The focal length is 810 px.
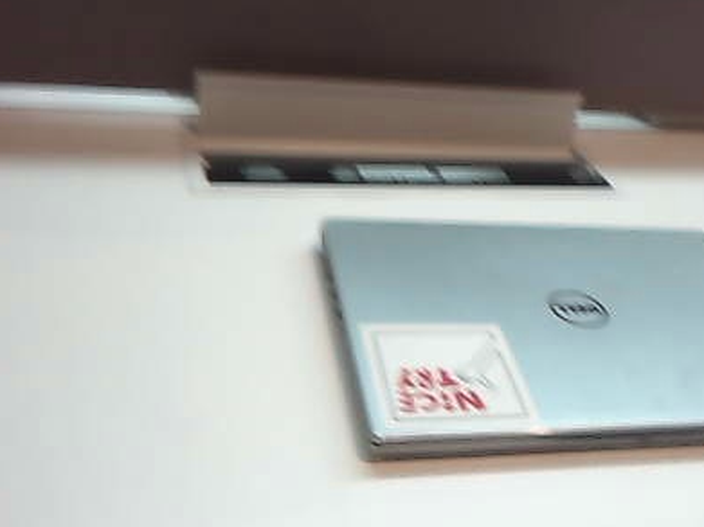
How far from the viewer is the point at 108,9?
0.72m

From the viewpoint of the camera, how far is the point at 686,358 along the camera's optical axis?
0.51 m

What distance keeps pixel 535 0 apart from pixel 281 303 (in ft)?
1.39

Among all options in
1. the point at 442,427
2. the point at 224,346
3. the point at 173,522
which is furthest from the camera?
the point at 224,346

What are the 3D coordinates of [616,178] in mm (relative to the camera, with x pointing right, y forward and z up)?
(260, 793, 84)

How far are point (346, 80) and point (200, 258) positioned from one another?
28.1 centimetres

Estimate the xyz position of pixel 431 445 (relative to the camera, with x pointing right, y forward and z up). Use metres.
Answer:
(0.042, 0.429, -0.097)

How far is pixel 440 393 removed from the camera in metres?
0.45

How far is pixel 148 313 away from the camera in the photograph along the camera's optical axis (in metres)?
0.52

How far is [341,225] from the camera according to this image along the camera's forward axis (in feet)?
1.98

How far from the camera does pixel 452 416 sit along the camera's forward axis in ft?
1.44

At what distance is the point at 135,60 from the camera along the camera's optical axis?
29.45 inches

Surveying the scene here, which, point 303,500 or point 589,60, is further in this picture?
point 589,60

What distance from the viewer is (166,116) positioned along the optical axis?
0.79 meters

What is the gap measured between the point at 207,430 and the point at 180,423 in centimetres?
1.5

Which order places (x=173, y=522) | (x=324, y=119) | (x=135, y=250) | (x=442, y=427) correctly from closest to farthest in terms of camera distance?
(x=173, y=522) → (x=442, y=427) → (x=135, y=250) → (x=324, y=119)

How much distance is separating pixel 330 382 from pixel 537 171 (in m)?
0.39

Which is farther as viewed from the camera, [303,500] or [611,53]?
[611,53]

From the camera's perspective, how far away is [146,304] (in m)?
0.53

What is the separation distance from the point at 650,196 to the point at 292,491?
510 mm

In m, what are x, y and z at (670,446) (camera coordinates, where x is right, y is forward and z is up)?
(0.188, 0.463, -0.108)

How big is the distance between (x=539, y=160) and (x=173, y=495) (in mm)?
541
